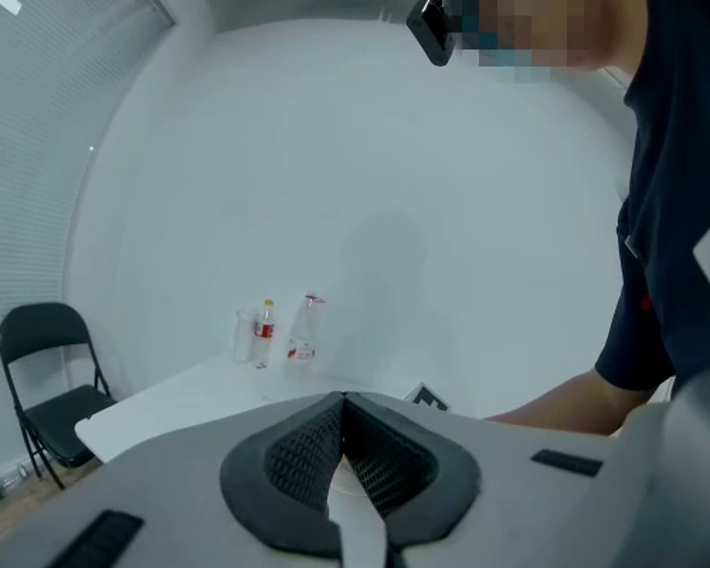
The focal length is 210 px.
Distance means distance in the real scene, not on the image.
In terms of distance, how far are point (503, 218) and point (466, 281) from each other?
0.308 metres

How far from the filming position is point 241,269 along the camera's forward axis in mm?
737

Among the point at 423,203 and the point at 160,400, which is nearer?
the point at 160,400

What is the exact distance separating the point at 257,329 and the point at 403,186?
0.733 metres

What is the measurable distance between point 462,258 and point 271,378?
2.584 ft

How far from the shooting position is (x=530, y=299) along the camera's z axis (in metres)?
0.749

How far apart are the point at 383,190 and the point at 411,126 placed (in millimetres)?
328

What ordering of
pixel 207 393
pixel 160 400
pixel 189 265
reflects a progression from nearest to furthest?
pixel 160 400 < pixel 207 393 < pixel 189 265

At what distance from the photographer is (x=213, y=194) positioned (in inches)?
29.28

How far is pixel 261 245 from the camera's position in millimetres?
741

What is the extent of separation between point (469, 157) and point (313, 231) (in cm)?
69.9

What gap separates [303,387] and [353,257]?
0.468m

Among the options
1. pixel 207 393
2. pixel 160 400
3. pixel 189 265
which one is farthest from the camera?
pixel 189 265

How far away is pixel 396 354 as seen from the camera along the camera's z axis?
2.440 feet

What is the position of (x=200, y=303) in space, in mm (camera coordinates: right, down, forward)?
(-613, 78, 728)

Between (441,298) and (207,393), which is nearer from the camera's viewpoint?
(207,393)

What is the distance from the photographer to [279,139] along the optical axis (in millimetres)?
753

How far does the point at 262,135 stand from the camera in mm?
754

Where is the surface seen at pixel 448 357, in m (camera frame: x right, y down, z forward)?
(0.352, 0.274, 0.747)

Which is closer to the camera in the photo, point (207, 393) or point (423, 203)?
point (207, 393)

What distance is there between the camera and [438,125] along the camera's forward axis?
0.755 meters

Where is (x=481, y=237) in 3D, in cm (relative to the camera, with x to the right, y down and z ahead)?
(48.0, -17.8, 74.8)

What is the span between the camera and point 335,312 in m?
0.741
